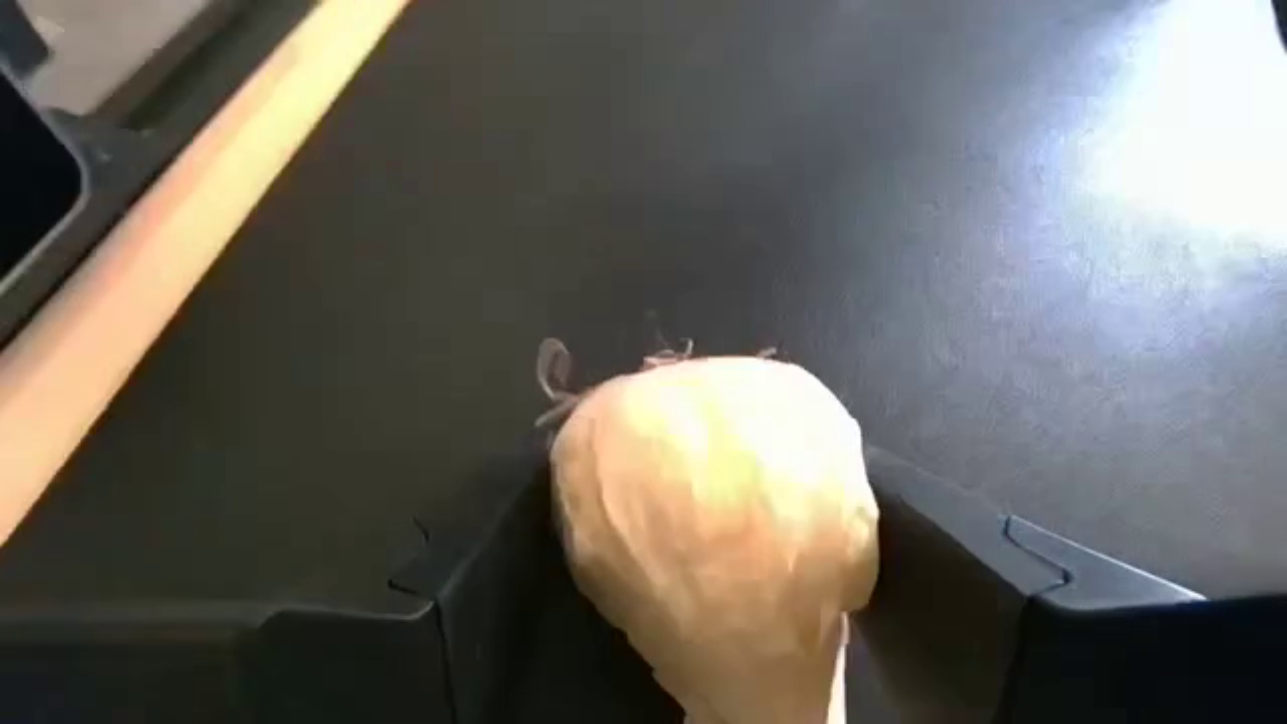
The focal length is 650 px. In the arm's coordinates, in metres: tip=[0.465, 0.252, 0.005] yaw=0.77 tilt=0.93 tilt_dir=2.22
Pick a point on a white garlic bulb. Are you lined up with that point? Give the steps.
White garlic bulb: pixel (714, 511)
Where the gripper would land if lowered straight down: (706, 474)
Offset right in the picture ≈ -0.007 m
Offset up in the picture ≈ -0.016 m
Picture right, in the arm's axes = (cos(yaw), sin(yaw)) = (cos(0.77), sin(0.77)) = (0.718, 0.696)
Picture up, in the arm's axes = (-sin(yaw), cos(yaw)) = (-0.696, 0.718)
Move = offset right * picture right + offset up * picture up = -0.007 * (0.718, 0.696) + (-0.016) * (-0.696, 0.718) = (0.006, -0.016) m
Goal = tip + move = (0.465, 0.252) + (0.006, -0.016) = (0.471, 0.236) m
Distance to move = sqrt(0.006^2 + (-0.016)^2) = 0.017 m
Lined up (within 0.02 m)? 0.017 < 0.02, so yes
